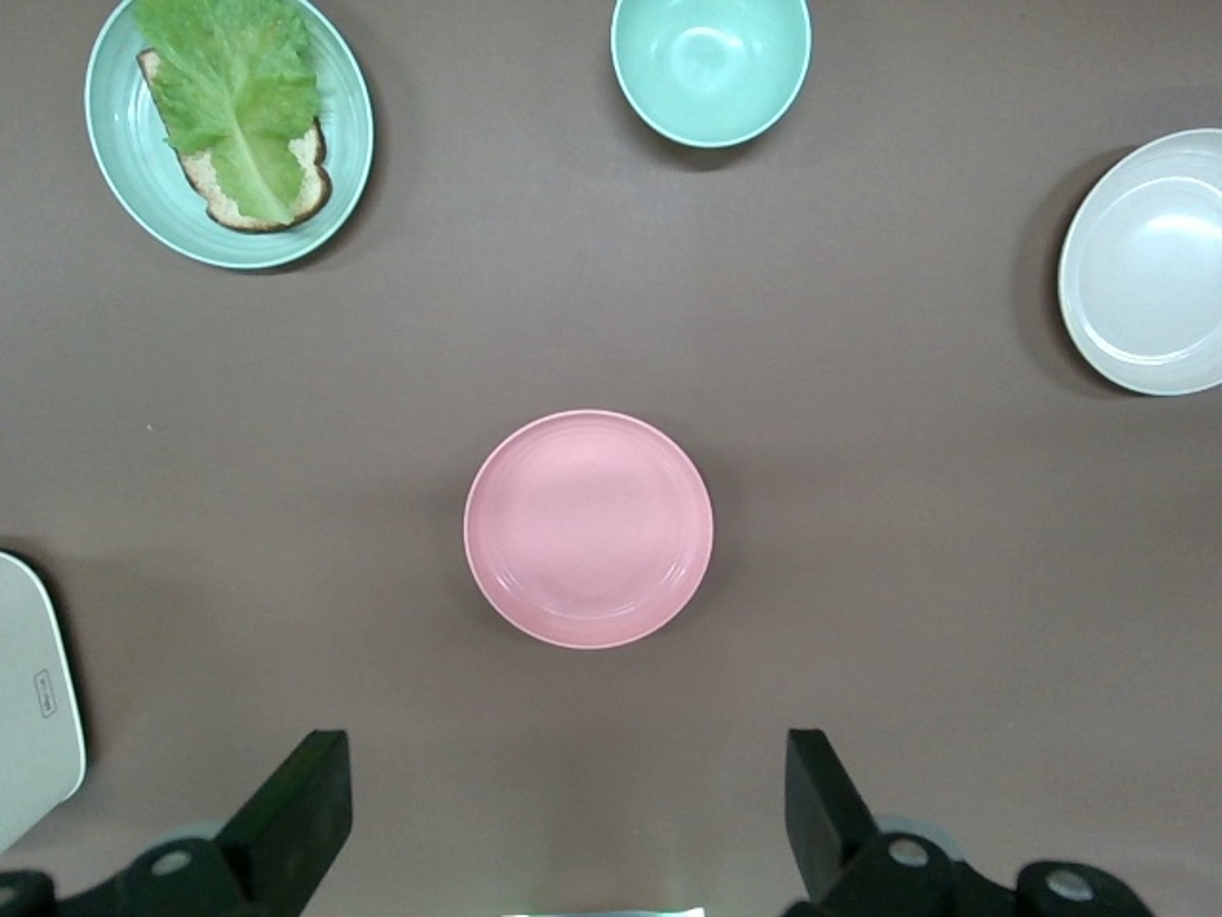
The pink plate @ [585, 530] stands 0.8 inches high.
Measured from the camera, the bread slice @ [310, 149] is 21.0 inches away.
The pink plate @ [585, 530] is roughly 7.7 inches across.
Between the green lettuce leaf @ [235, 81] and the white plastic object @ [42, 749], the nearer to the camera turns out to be the green lettuce leaf.
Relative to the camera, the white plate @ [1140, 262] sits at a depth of 22.3 inches.
